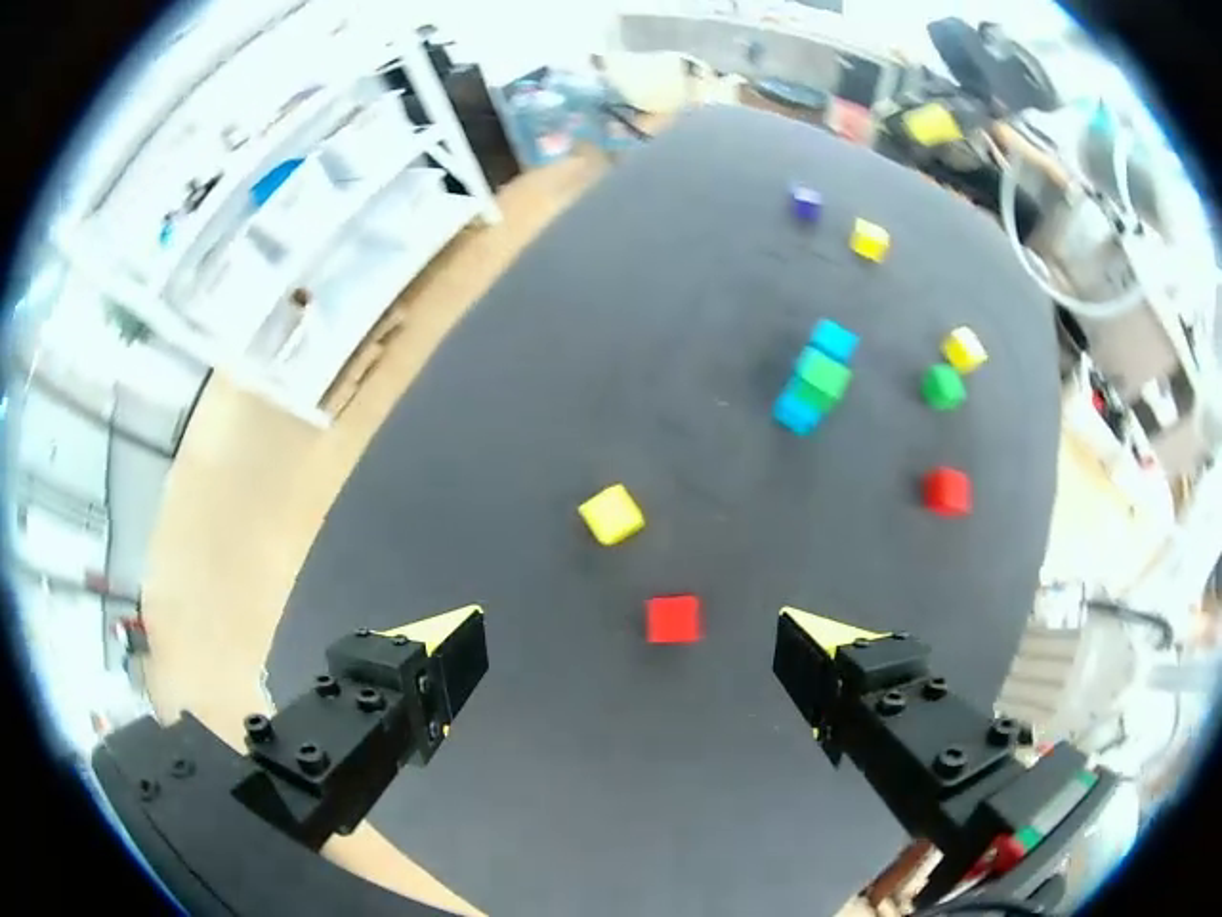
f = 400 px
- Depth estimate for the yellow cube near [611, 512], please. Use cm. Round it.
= 28
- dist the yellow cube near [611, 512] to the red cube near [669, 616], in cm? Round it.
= 8
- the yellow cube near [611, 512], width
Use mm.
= 39
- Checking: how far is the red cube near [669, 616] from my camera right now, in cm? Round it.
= 26
